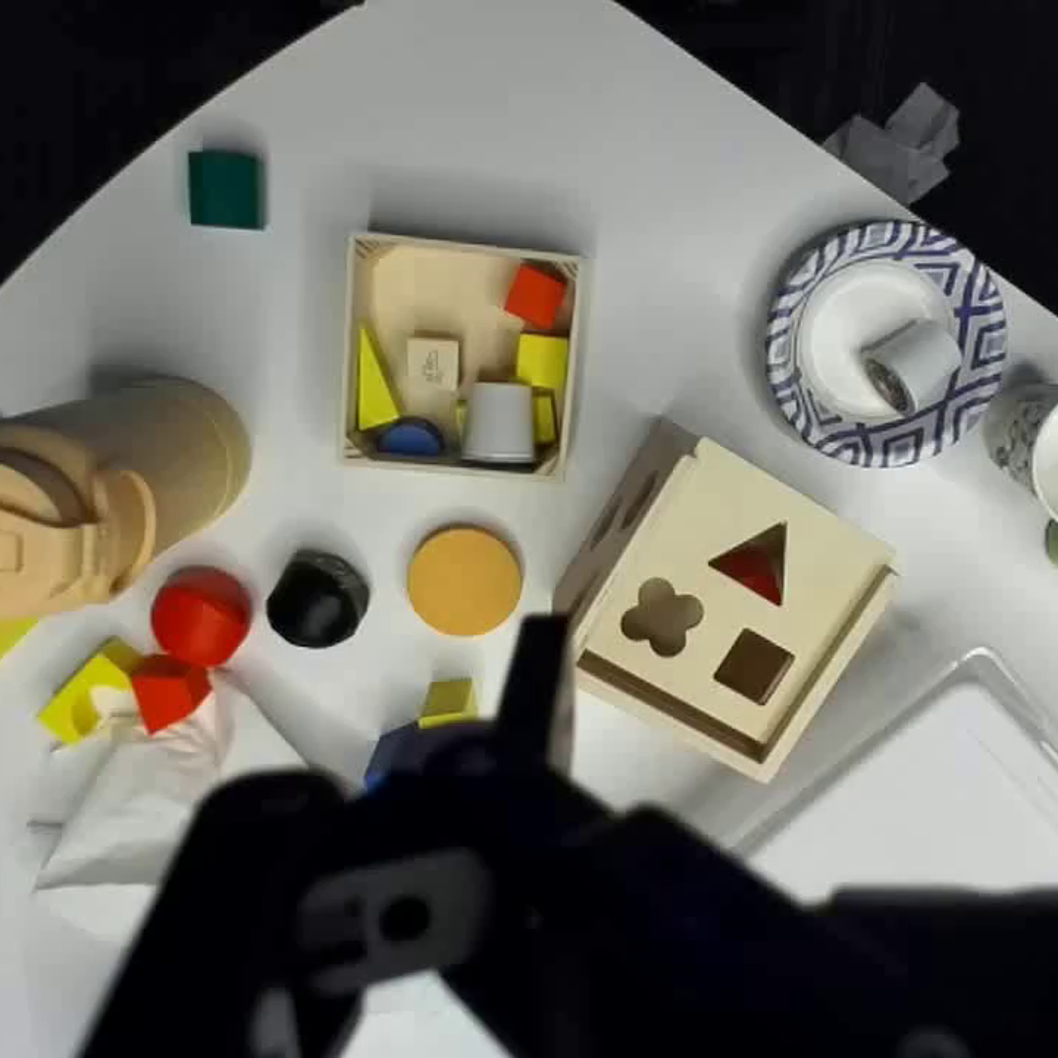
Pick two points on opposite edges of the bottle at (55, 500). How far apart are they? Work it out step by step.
Real size: about 8.9 cm
Endpoints: (28, 414), (89, 606)
Size in pixels = sqrt((89 - 28)^2 + (606 - 414)^2) = 201 px
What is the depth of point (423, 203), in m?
0.654
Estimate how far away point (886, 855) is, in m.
0.653
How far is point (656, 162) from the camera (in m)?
0.660
